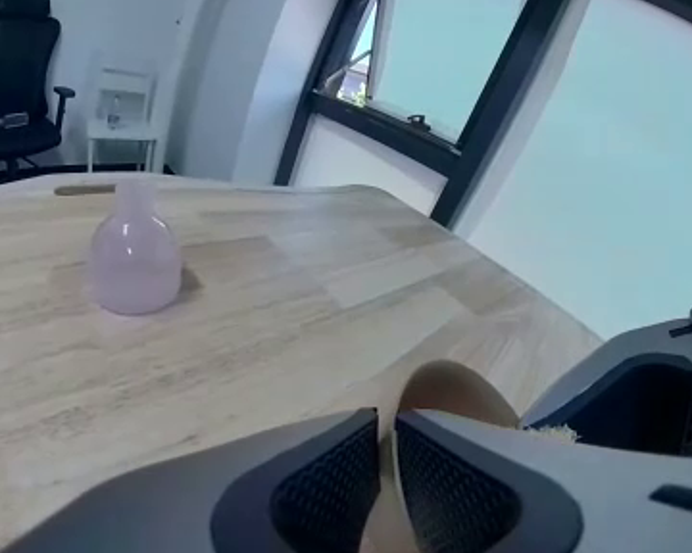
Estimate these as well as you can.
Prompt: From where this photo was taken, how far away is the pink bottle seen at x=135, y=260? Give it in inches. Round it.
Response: 8 in

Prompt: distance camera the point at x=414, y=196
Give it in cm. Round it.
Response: 111 cm

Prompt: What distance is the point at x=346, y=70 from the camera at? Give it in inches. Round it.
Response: 53 in

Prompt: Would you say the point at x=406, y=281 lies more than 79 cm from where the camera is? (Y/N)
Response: N

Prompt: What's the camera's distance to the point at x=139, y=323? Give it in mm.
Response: 205 mm

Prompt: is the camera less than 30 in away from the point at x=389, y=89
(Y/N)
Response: N

